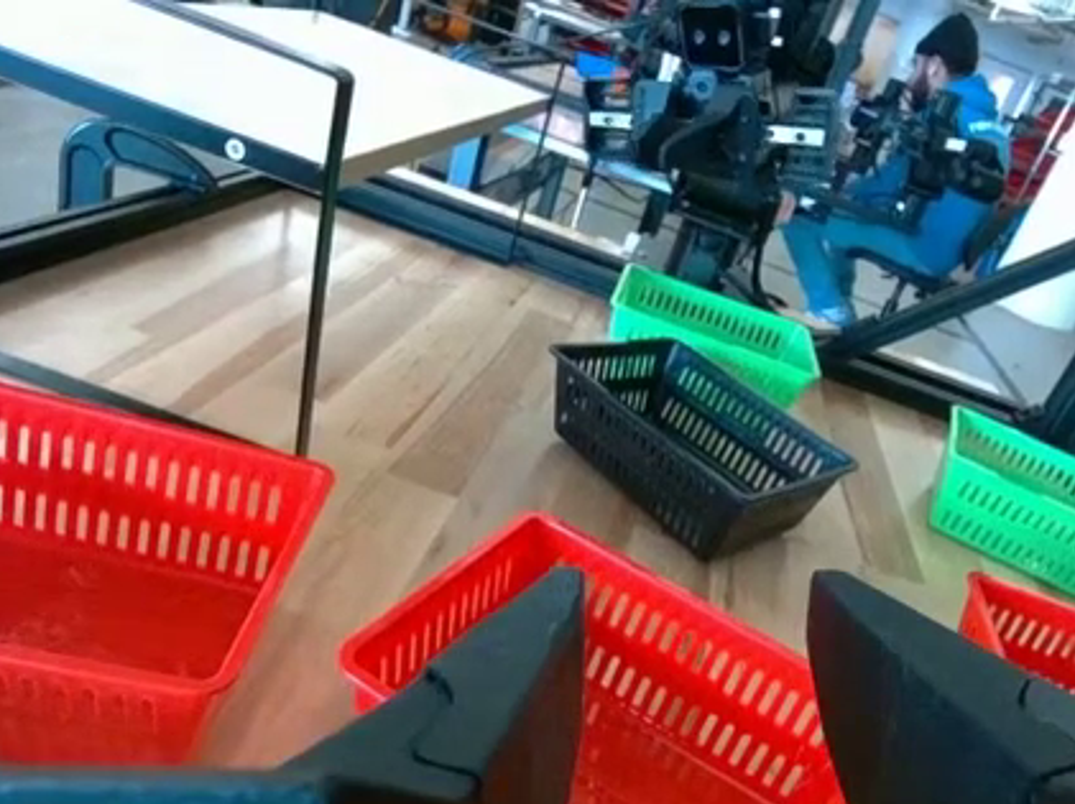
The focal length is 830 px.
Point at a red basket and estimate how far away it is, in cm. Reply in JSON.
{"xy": [60, 539], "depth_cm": 29.9}
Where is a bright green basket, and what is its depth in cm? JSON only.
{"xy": [1030, 506], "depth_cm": 53.3}
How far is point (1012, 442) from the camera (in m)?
0.613
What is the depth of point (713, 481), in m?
0.421
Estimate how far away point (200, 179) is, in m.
0.610
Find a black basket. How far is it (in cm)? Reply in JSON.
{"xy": [708, 430], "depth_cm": 54.5}
